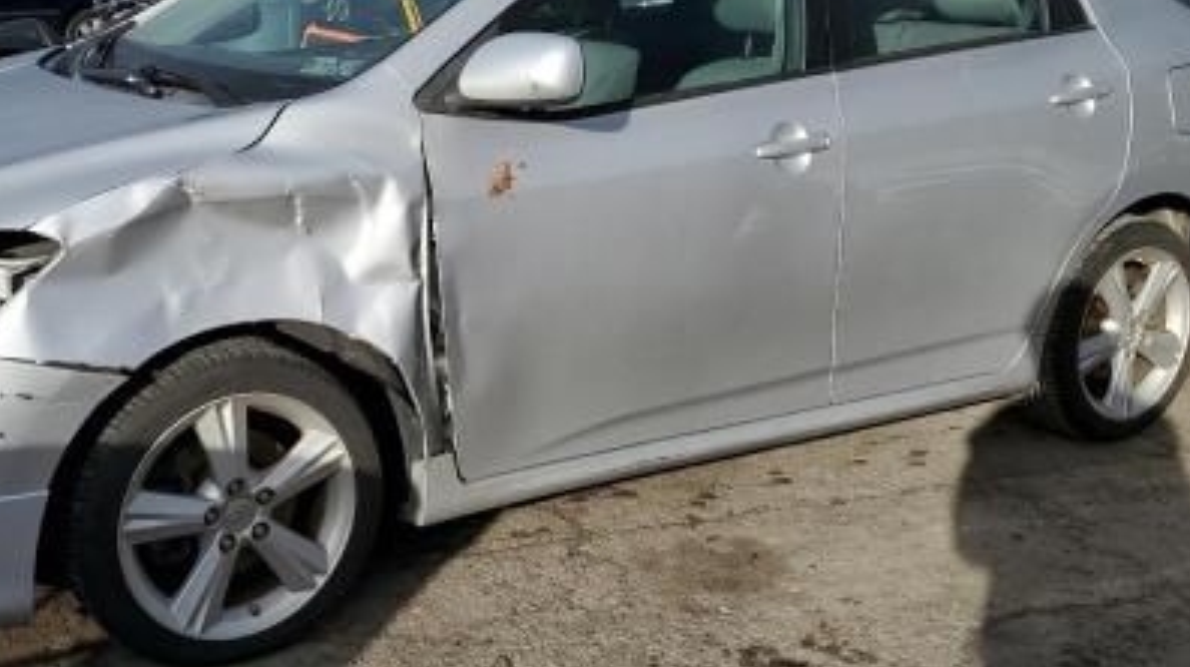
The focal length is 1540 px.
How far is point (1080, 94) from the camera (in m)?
4.328
